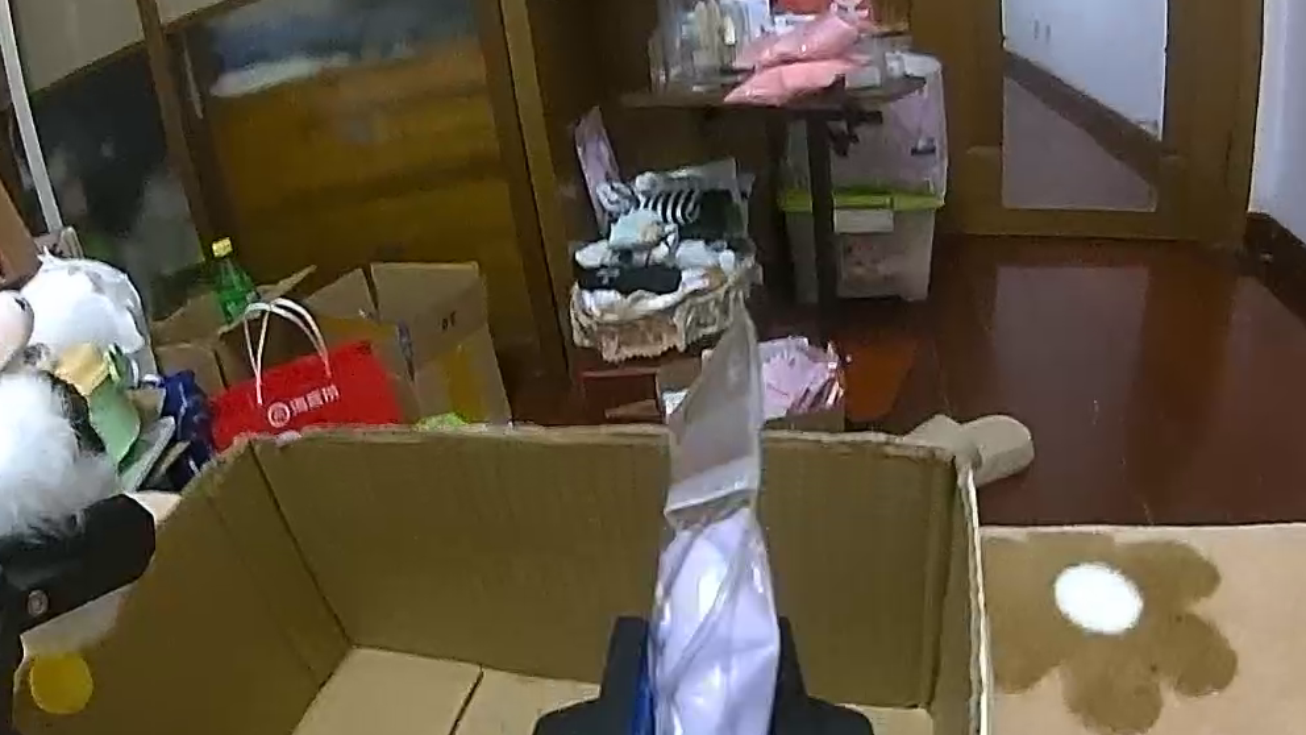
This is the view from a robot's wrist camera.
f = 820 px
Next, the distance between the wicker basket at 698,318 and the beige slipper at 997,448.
0.470m
